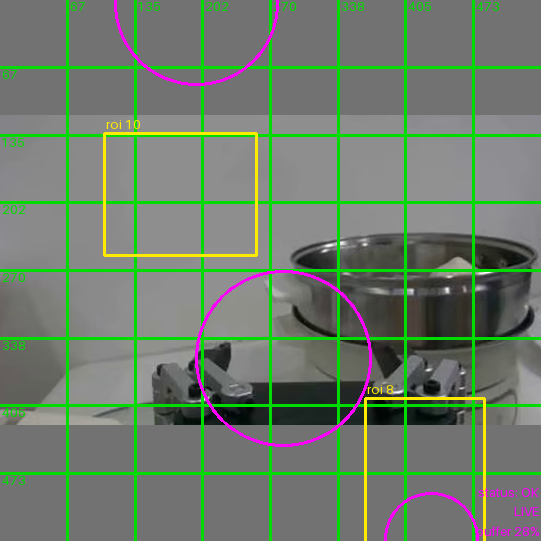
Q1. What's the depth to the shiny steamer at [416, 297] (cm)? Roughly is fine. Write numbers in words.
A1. Thirty-three centimetres.

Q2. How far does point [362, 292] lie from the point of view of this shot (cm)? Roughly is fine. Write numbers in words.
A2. Thirty-five centimetres.

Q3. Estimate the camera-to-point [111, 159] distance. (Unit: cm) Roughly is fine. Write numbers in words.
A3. Sixty-four centimetres.

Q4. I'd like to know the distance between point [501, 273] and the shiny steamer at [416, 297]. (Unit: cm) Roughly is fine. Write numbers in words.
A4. Nine centimetres.

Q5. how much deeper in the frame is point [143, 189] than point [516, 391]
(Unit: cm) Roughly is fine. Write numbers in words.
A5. Twenty-seven centimetres.

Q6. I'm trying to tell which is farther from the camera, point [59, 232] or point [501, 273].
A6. Point [59, 232].

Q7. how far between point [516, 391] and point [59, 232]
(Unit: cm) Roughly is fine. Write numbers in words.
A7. Seventy-five centimetres.

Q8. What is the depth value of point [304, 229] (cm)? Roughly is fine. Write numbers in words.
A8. Seventy-three centimetres.

